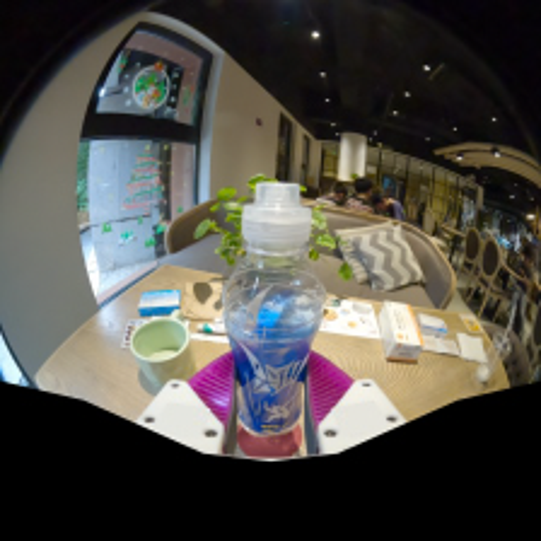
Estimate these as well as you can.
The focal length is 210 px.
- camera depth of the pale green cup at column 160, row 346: 12.7 inches
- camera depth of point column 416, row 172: 186.2 inches
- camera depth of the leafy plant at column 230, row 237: 18.4 inches
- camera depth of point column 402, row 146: 171.9 inches
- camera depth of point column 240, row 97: 67.8 inches
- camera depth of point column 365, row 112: 134.2 inches
